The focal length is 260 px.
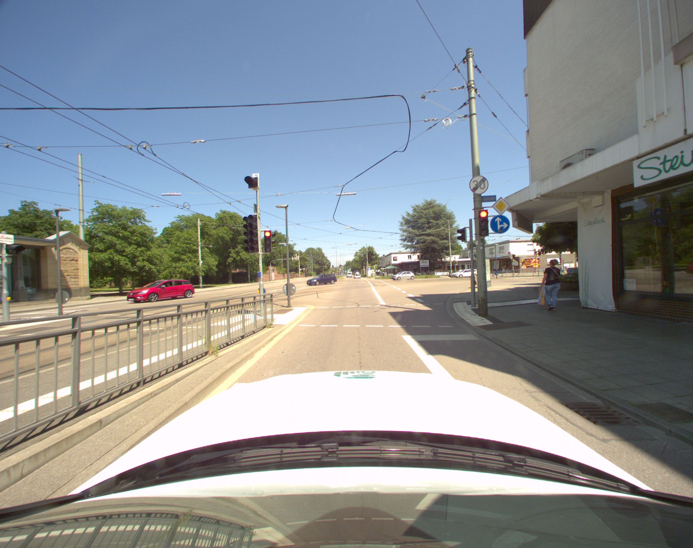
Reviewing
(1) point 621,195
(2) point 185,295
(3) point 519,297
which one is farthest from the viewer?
(2) point 185,295

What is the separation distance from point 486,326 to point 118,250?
3375 cm

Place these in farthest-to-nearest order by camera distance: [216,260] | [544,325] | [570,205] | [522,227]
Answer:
[216,260] > [522,227] > [570,205] > [544,325]

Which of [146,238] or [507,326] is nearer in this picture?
[507,326]

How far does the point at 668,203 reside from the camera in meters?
7.10

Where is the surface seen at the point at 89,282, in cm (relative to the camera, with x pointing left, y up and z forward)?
(2195, -86, 2171)

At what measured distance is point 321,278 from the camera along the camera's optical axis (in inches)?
1391

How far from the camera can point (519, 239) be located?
54424mm

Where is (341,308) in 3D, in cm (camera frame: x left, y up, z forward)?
(45, -155, 1120)

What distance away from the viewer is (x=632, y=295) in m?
6.57

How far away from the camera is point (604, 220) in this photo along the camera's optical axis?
23.6ft

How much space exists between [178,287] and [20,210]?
74.5 ft

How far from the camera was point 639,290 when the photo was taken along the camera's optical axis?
6483 mm

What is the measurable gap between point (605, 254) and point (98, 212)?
3791 centimetres

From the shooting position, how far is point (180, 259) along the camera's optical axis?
39.3 m

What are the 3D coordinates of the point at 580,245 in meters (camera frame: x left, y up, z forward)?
(-7.02, 0.81, 7.92)

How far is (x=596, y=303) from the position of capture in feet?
24.8

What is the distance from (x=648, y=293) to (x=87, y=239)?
37.3 meters

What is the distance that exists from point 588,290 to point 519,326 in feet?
10.5

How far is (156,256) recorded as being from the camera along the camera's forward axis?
2762cm

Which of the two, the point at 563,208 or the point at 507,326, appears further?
the point at 563,208

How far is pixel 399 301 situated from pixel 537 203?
695 cm

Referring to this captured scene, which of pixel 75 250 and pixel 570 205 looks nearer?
pixel 570 205
